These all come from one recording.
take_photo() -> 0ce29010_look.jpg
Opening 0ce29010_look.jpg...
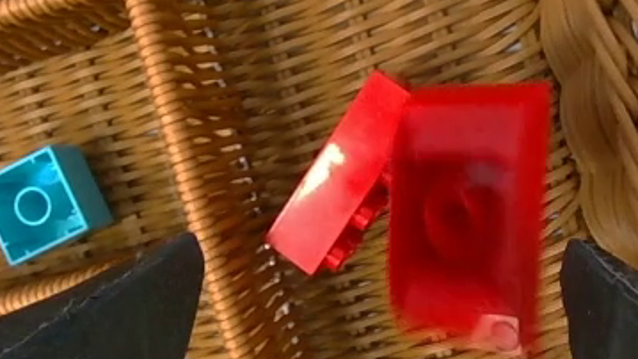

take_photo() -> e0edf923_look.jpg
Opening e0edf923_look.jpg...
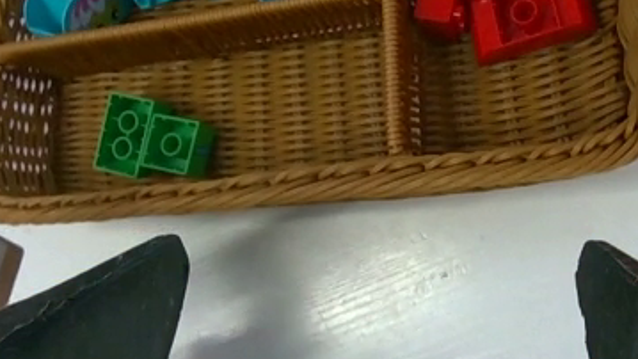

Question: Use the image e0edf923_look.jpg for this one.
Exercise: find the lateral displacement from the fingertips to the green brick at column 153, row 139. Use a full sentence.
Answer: Compared with the fingertips, the green brick at column 153, row 139 sits off to the side by 14.3 cm to the left.

